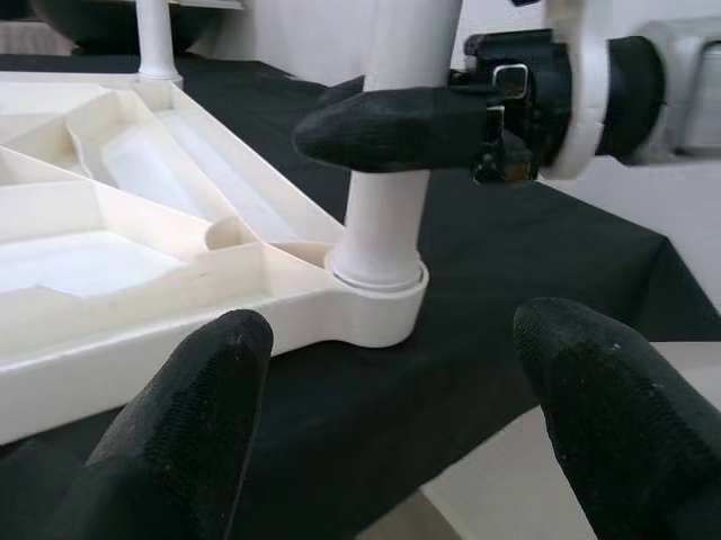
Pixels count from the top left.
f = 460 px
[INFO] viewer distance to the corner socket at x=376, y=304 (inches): 9.4
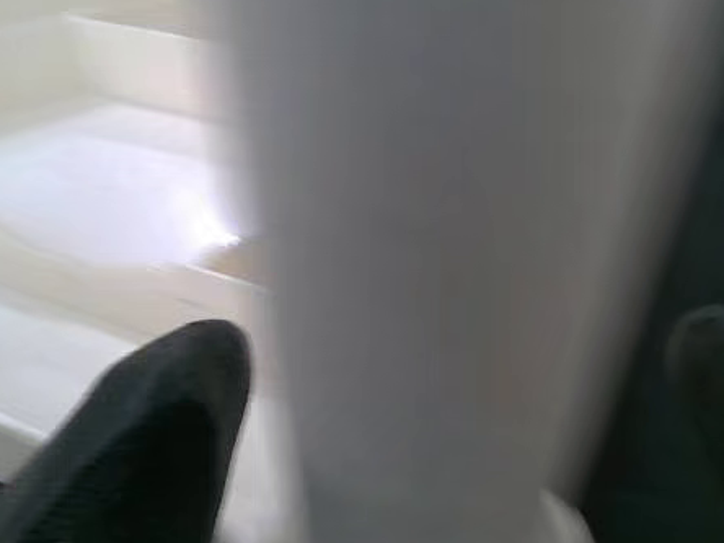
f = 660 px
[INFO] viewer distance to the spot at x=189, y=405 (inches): 2.9
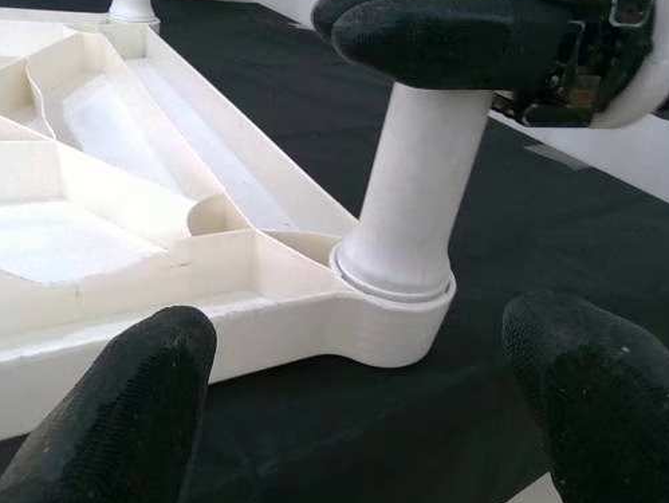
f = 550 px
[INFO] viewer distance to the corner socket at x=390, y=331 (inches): 9.3
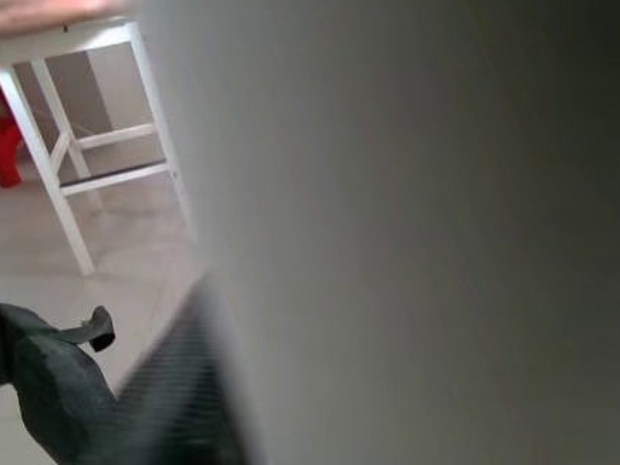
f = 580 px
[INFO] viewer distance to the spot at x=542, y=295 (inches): 1.9
